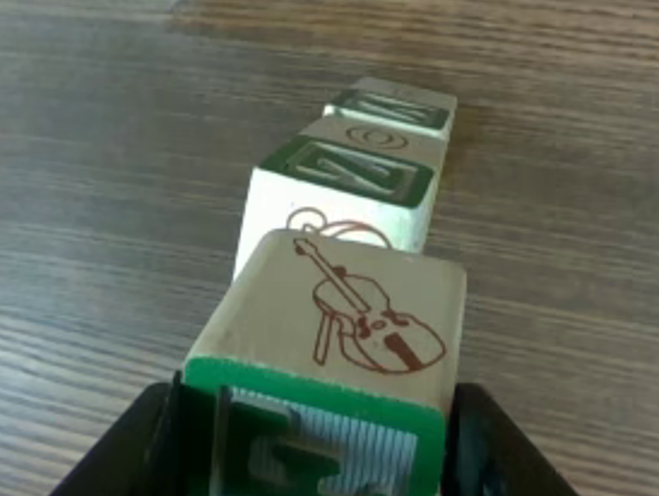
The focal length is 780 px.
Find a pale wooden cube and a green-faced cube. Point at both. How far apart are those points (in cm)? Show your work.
Pale wooden cube: pixel (342, 186), depth ≈ 13.9 cm
Green-faced cube: pixel (321, 364), depth ≈ 8.8 cm
Offset in the image plane ≈ 1.7 cm
Depth offset = 13.9 - 8.8 = 5.1 cm
Straight-line distance = sqrt(offset in the image plane^2 + depth offset^2) = sqrt(1.7^2 + 5.1^2) = 5.4 cm
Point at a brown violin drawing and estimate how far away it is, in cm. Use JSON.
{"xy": [381, 338], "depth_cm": 9.3}
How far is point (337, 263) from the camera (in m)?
0.108
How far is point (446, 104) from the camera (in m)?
0.228
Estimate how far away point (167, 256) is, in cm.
28.5
